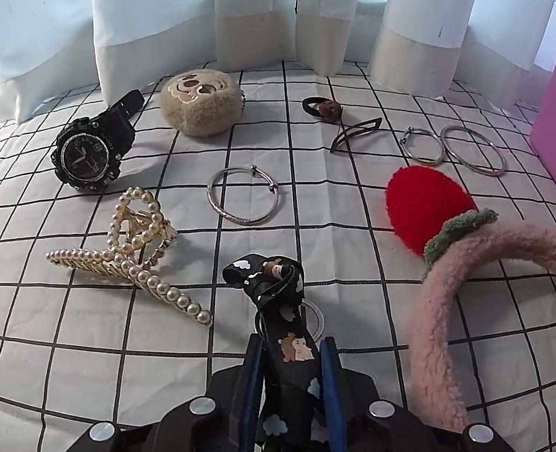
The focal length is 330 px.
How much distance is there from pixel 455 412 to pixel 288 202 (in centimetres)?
15.8

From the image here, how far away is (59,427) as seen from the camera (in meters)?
0.12

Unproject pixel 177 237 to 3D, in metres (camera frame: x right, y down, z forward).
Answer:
(-0.062, 0.006, 0.197)

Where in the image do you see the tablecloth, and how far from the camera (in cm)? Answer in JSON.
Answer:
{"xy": [24, 333], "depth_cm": 15.0}

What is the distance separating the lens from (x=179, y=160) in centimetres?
24.3

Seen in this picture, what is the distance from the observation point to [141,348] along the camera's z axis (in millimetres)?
151

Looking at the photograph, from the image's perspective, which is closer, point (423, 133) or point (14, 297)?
point (14, 297)

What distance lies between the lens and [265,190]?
0.733 feet

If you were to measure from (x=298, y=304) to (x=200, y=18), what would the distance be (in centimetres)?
35.9

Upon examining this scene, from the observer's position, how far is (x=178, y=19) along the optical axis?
0.30m

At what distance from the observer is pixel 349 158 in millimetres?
248

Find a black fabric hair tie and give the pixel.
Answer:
(282, 328)

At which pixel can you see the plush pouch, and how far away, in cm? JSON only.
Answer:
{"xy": [201, 103], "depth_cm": 23.1}

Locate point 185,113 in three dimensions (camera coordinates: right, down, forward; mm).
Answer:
(-71, -87, 235)

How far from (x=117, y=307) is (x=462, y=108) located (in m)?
0.39

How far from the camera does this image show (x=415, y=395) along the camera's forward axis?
0.440 ft

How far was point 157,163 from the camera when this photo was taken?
242mm

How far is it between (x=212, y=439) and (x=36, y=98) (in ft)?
1.46

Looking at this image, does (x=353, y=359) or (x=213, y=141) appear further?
(x=213, y=141)

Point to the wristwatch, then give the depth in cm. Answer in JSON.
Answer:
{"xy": [91, 153], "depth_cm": 20.6}

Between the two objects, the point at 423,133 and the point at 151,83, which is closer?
the point at 423,133
